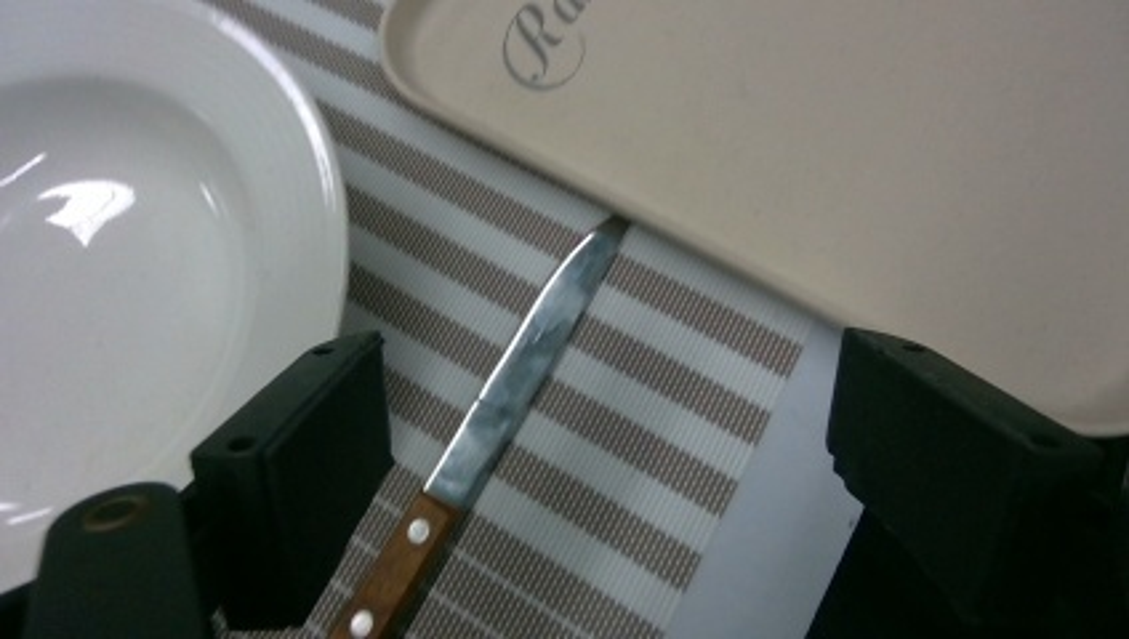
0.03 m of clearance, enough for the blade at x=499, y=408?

yep

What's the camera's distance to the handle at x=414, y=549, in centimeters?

16.0 cm

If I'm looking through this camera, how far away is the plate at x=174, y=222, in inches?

7.7 in

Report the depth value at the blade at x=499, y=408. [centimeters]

17.7 cm

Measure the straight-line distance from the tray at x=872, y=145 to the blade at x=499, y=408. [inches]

5.8 in

